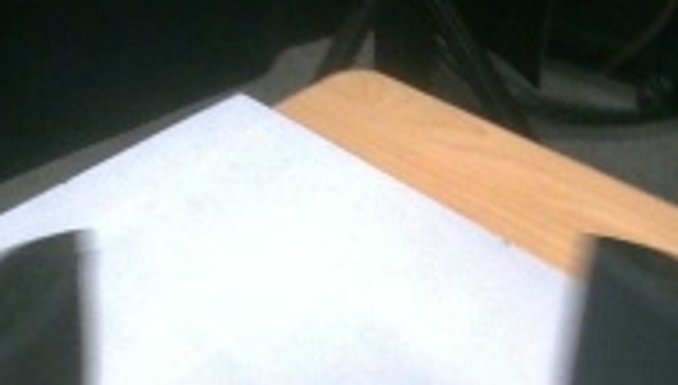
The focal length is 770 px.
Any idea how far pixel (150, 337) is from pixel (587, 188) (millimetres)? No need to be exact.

242 millimetres

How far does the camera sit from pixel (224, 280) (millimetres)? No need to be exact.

347 millimetres

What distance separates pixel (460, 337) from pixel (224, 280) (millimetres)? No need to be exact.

108 millimetres

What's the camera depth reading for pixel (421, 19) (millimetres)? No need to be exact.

1483 millimetres

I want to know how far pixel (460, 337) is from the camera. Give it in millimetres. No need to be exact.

316 millimetres

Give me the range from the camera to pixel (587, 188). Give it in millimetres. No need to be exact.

422 millimetres

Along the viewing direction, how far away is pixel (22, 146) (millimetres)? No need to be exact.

1307 millimetres

